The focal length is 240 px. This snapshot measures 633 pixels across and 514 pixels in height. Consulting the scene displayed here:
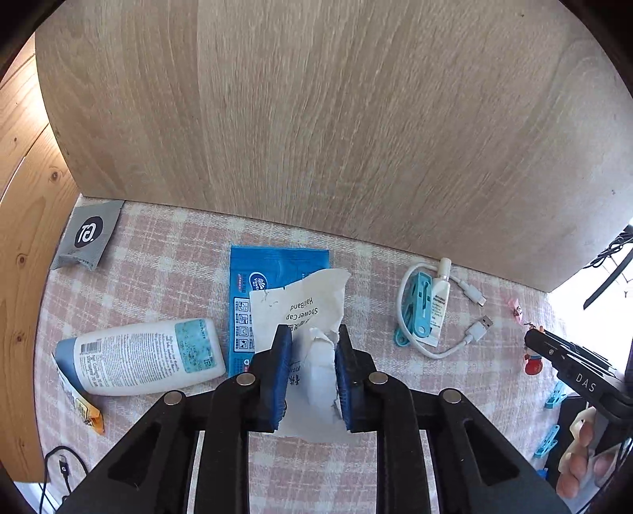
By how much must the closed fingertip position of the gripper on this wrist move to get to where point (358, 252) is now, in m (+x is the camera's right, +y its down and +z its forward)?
(0.028, -0.045, 0.019)

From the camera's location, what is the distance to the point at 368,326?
13.5cm

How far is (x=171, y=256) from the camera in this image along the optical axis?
0.133 m

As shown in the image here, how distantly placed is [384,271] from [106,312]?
18.5 cm

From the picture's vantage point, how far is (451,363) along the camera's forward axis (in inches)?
5.23

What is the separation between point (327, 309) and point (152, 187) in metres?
0.147

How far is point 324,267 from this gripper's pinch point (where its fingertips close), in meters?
0.038

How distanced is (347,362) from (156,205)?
0.517 feet

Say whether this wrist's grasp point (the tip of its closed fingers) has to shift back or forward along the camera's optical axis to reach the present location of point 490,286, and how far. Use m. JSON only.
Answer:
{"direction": "forward", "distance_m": 0.025}

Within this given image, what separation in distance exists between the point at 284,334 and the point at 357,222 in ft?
0.279

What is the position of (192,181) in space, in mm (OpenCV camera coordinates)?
(-80, -58, 140)

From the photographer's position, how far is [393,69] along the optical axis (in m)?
0.079

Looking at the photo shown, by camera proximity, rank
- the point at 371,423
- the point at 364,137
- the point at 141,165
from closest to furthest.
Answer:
the point at 371,423, the point at 364,137, the point at 141,165

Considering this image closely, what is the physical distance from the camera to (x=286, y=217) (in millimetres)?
147

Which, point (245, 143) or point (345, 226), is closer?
point (245, 143)

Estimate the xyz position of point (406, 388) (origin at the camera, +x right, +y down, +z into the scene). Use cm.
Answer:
(3.1, 4.0, 6.9)

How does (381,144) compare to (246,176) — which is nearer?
(381,144)

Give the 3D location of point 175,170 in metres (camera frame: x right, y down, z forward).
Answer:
(-0.094, -0.067, 0.138)

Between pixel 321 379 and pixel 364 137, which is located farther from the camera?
pixel 364 137

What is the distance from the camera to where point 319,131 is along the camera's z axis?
0.116m

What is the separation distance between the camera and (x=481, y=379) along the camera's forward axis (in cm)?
13.1

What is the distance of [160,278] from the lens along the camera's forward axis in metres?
0.128

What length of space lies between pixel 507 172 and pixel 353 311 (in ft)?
0.436

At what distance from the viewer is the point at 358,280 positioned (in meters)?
0.144

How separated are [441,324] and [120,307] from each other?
20.8 cm

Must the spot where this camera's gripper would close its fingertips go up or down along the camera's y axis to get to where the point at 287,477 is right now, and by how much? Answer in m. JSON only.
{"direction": "down", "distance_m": 0.084}

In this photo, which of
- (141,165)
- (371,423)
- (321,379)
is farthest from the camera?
(141,165)
